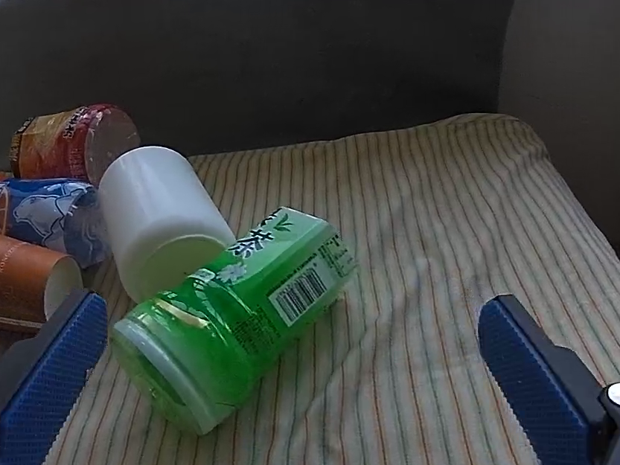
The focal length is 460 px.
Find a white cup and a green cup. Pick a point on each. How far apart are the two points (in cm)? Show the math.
White cup: pixel (159, 217), depth ~ 22.9 cm
Green cup: pixel (234, 306), depth ~ 18.6 cm
Difference across the image ~ 5.4 cm
Depth difference = 22.9 - 18.6 = 4.3 cm
Distance = sqrt(difference across the image**2 + depth difference**2) = sqrt(5.4**2 + 4.3**2) = 6.9 cm
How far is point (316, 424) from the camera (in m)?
0.184
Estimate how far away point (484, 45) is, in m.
0.393
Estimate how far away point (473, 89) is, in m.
0.417
